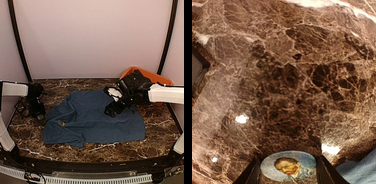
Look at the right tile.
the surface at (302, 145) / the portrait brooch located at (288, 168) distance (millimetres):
23
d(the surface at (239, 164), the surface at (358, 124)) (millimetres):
100
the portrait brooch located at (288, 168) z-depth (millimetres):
89
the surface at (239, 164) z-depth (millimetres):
96
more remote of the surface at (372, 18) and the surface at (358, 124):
surface at (358, 124)
